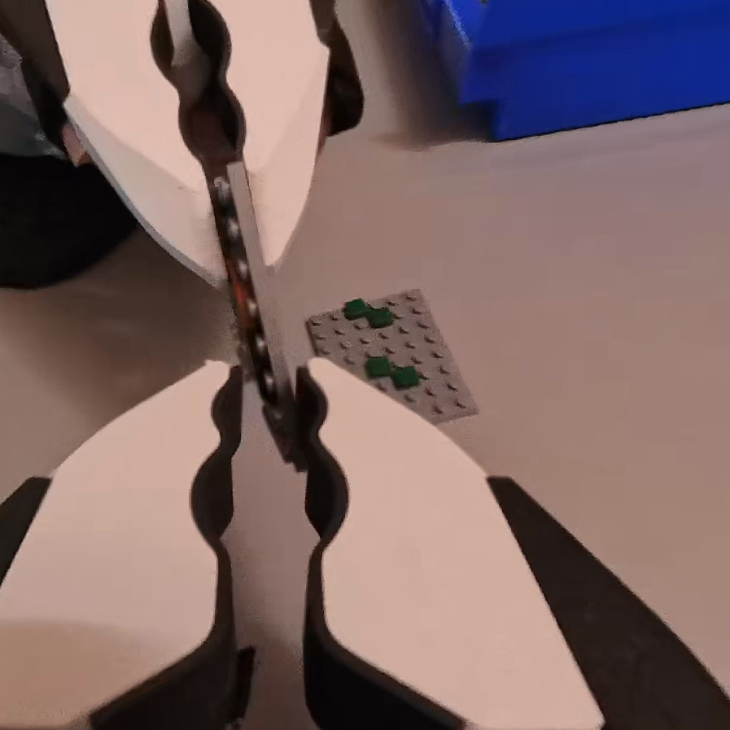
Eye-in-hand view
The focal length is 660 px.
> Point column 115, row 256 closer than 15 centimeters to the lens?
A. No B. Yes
A.
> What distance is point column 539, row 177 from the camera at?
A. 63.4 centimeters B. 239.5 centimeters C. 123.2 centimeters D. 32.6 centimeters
D.
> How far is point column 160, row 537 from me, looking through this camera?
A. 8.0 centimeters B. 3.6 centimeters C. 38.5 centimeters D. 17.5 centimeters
A.
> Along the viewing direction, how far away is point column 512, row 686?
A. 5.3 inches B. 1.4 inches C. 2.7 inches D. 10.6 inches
C.
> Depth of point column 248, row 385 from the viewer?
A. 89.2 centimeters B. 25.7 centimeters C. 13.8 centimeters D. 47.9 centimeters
B.
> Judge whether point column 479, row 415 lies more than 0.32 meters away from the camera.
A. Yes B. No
B.
